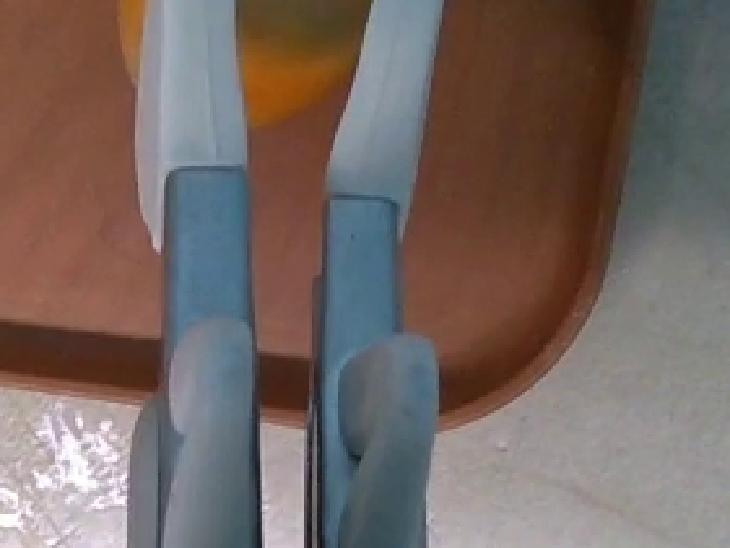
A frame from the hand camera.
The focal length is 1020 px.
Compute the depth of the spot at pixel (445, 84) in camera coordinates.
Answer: Approx. 17.4 cm
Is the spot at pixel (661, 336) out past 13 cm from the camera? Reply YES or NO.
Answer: YES
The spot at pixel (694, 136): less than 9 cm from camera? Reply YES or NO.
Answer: NO
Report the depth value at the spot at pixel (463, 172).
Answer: Approx. 17.5 cm
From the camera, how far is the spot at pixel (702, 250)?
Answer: Approx. 17.7 cm
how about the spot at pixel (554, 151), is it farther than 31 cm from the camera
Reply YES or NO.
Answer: NO
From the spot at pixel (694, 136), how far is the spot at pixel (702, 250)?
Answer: Approx. 1.9 cm
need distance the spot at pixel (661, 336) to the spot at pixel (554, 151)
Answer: Approx. 3.6 cm
